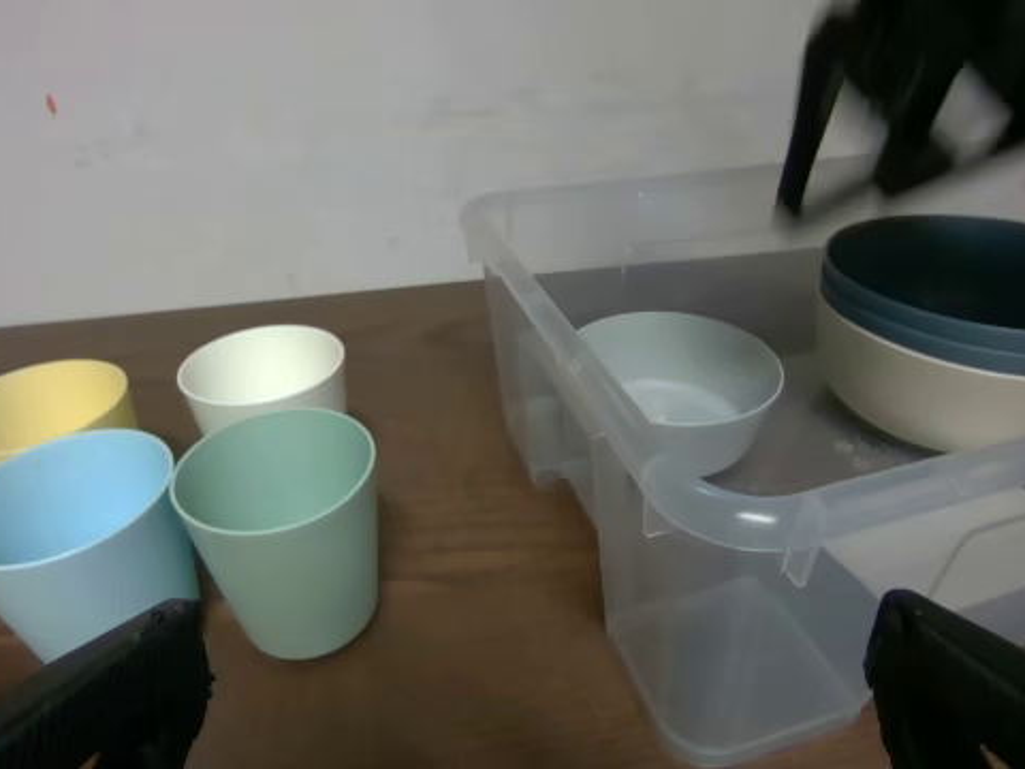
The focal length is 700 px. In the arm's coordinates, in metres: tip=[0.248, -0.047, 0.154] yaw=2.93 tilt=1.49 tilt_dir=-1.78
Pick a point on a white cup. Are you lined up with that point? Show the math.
White cup: at (270, 370)
Where the gripper would land if lowered straight down: below the image
Error right in the image ≈ -0.134 m
Error up in the image ≈ 0.252 m
Image right, in the arm's axes = (cos(yaw), sin(yaw)) = (cos(2.93), sin(2.93)) = (-0.978, 0.210)
Image up, in the arm's axes = (-sin(yaw), cos(yaw)) = (-0.210, -0.978)
Move = error right × image right + error up × image up = -0.134 × (-0.978, 0.210) + 0.252 × (-0.210, -0.978) = (0.078, -0.275) m
New position = tip + move = (0.248, -0.047) + (0.078, -0.275) = (0.326, -0.322) m
Length of the move = √(0.078² + (-0.275)²) = 0.286 m
Lined up (within 0.02 m)? 0.286 ≥ 0.02, so no
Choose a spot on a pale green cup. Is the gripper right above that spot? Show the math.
Pale green cup: at (274, 490)
Where the gripper would land if lowered straight down: below the image
Error right in the image ≈ -0.112 m
Error up in the image ≈ 0.177 m
Image right, in the arm's axes = (cos(yaw), sin(yaw)) = (cos(2.93), sin(2.93)) = (-0.978, 0.210)
Image up, in the arm's axes = (-sin(yaw), cos(yaw)) = (-0.210, -0.978)
Move = error right × image right + error up × image up = -0.112 × (-0.978, 0.210) + 0.177 × (-0.210, -0.978) = (0.072, -0.197) m
New position = tip + move = (0.248, -0.047) + (0.072, -0.197) = (0.320, -0.244) m
Length of the move = √(0.072² + (-0.197)²) = 0.210 m
Lined up (within 0.02 m)? 0.210 ≥ 0.02, so no
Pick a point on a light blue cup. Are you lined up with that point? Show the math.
Light blue cup: at (45, 530)
Where the gripper would land if lowered straight down: below the image
Error right in the image ≈ -0.196 m
Error up in the image ≈ 0.146 m
Image right, in the arm's axes = (cos(yaw), sin(yaw)) = (cos(2.93), sin(2.93)) = (-0.978, 0.210)
Image up, in the arm's axes = (-sin(yaw), cos(yaw)) = (-0.210, -0.978)
Move = error right × image right + error up × image up = -0.196 × (-0.978, 0.210) + 0.146 × (-0.210, -0.978) = (0.161, -0.184) m
New position = tip + move = (0.248, -0.047) + (0.161, -0.184) = (0.409, -0.231) m
Length of the move = √(0.161² + (-0.184)²) = 0.244 m
Lined up (within 0.02 m)? 0.244 ≥ 0.02, so no
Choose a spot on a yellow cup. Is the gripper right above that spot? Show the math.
Yellow cup: at (56, 398)
Where the gripper would land if lowered straight down: below the image
Error right in the image ≈ -0.228 m
Error up in the image ≈ 0.219 m
Image right, in the arm's axes = (cos(yaw), sin(yaw)) = (cos(2.93), sin(2.93)) = (-0.978, 0.210)
Image up, in the arm's axes = (-sin(yaw), cos(yaw)) = (-0.210, -0.978)
Move = error right × image right + error up × image up = -0.228 × (-0.978, 0.210) + 0.219 × (-0.210, -0.978) = (0.177, -0.262) m
New position = tip + move = (0.248, -0.047) + (0.177, -0.262) = (0.425, -0.309) m
Length of the move = √(0.177² + (-0.262)²) = 0.316 m
Lined up (within 0.02 m)? 0.316 ≥ 0.02, so no
